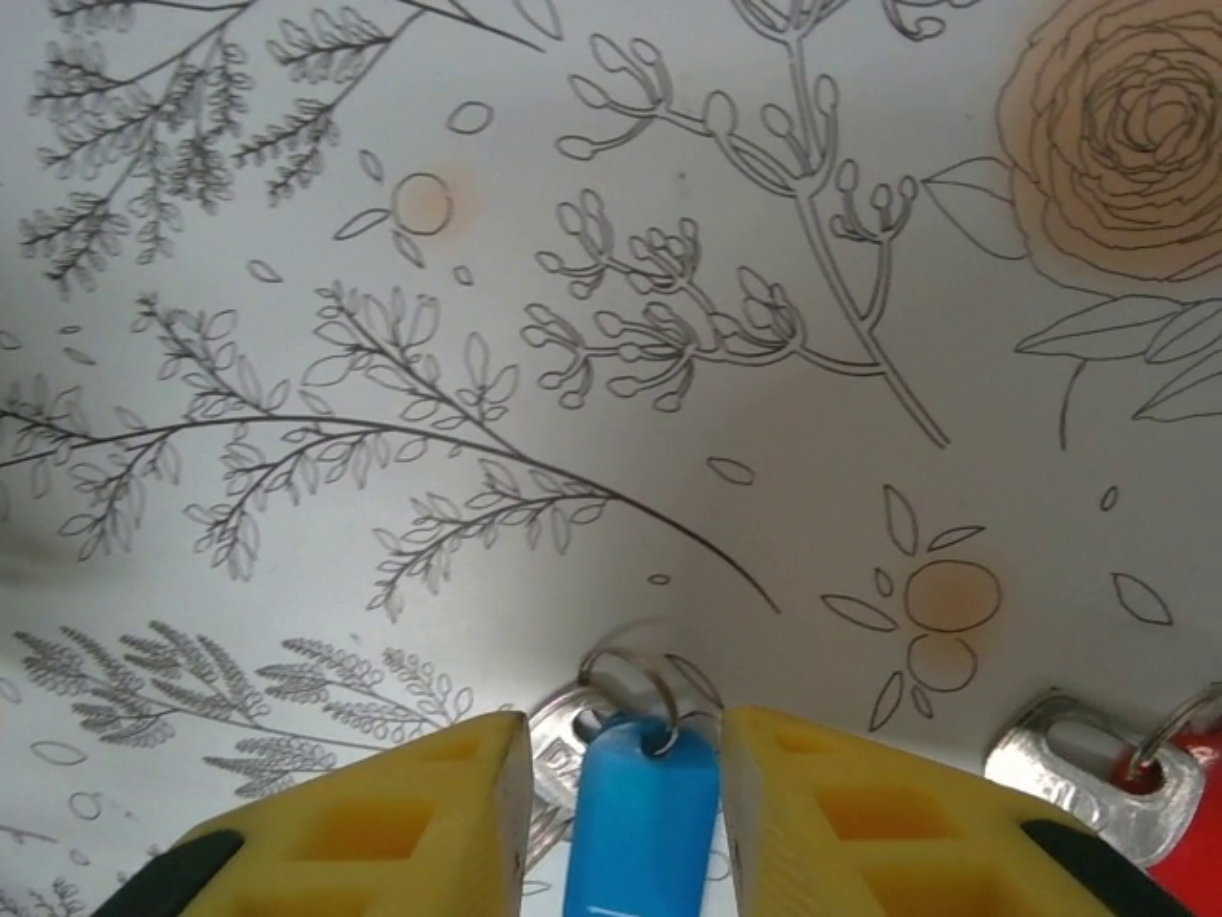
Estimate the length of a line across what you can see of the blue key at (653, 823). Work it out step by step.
True size ≈ 2.2 cm
Endpoints: (575, 812), (713, 832)
Size in the image = sqrt((713 - 575)^2 + (832 - 812)^2) = 139 px
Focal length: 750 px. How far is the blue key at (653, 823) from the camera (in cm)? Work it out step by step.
Distance from the camera = focal length * true size / size in the image = 750 * 2.2 / 139 = 11.9 cm
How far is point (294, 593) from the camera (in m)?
0.123
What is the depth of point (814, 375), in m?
0.103
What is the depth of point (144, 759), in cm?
13.5
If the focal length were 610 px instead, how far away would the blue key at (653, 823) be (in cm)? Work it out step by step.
Distance from the camera = focal length * true size / size in the image = 610 * 2.2 / 139 = 9.7 cm
